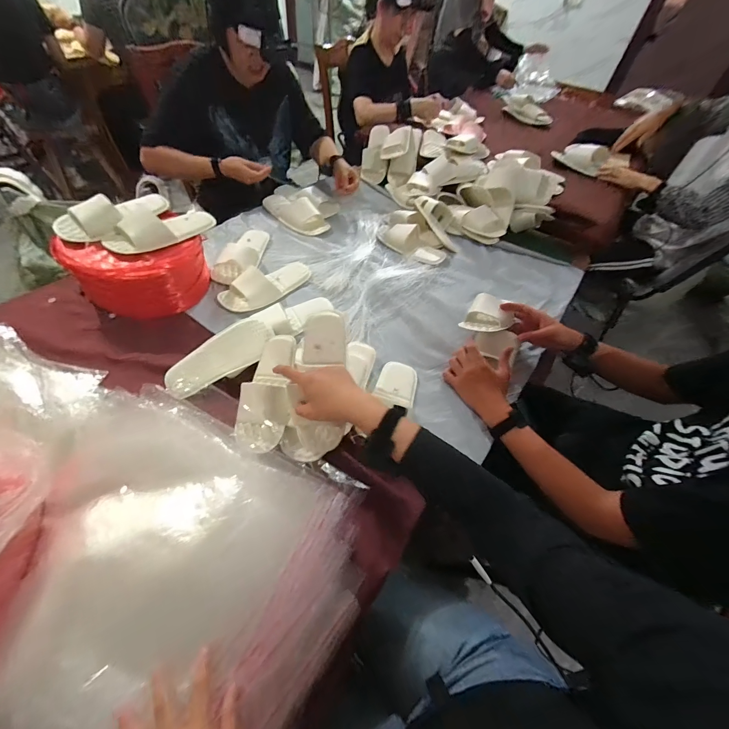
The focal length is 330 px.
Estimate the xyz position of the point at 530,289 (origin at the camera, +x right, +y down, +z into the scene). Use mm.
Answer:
(435, -197, 855)

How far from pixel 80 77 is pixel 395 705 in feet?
8.378

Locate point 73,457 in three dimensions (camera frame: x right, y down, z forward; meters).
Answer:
(-0.448, 0.142, 0.501)

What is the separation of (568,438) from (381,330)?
47.2cm

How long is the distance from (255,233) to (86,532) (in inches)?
30.90

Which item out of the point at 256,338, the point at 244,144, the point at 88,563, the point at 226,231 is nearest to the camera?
the point at 88,563

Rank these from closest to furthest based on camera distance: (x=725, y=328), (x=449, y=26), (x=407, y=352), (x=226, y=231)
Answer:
1. (x=407, y=352)
2. (x=226, y=231)
3. (x=725, y=328)
4. (x=449, y=26)

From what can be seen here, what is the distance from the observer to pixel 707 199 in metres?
0.921

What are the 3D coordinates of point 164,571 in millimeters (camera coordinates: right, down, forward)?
(-246, 254, 400)

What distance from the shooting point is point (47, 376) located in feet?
1.927

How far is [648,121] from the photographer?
1.026 meters

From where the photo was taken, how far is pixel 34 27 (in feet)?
4.518

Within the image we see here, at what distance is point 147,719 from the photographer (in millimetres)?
317

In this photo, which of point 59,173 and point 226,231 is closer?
point 226,231

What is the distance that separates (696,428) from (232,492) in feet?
2.640

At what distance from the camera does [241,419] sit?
0.583 meters

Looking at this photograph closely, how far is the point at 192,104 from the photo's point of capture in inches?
37.38

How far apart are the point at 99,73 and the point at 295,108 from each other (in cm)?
127.7

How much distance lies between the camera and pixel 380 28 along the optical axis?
1257 millimetres

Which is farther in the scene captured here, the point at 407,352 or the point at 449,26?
the point at 449,26

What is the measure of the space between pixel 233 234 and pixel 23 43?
1536 mm

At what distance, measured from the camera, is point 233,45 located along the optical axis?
853 mm

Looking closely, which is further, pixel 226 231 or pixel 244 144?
pixel 244 144
